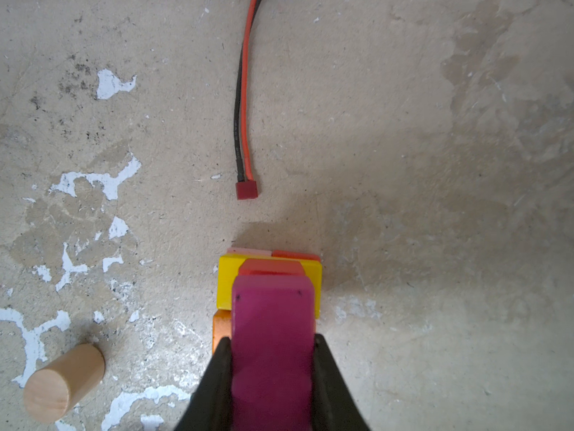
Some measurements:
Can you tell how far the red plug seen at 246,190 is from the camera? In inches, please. 6.2 inches
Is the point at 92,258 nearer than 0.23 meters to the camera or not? yes
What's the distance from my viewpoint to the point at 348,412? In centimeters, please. 6.2 centimeters
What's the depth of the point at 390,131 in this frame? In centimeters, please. 16.9 centimeters
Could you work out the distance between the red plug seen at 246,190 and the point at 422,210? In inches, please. 4.6 inches
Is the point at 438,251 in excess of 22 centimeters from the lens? no
